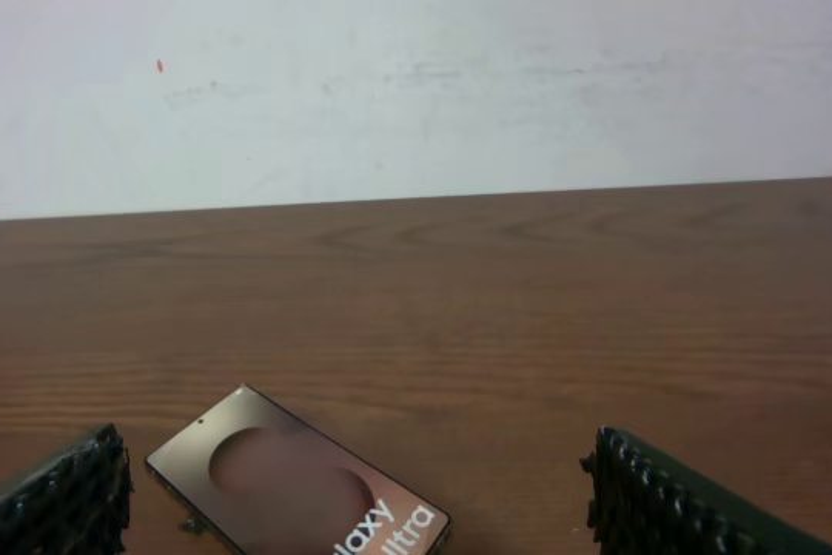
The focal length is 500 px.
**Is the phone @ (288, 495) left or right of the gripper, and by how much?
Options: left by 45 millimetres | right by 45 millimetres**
left by 45 millimetres

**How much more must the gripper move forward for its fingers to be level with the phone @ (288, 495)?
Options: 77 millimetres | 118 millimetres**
118 millimetres

